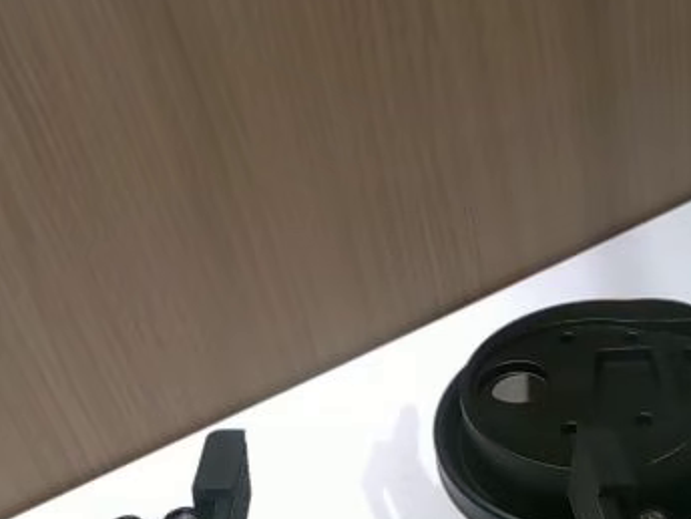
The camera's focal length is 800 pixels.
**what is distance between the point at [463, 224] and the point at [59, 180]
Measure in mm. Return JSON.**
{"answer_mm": 201}

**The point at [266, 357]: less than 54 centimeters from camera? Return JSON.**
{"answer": true}

